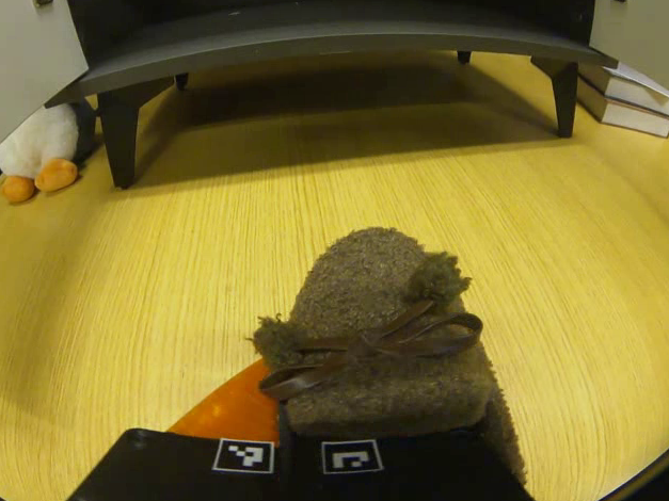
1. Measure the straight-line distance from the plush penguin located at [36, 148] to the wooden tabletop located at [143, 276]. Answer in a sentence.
My estimate is 22.4 cm.
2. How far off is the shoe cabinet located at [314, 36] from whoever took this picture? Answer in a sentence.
The shoe cabinet located at [314, 36] sits about 16.7 cm away.
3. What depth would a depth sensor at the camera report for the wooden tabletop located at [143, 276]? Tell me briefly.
Roughly 20.5 cm.
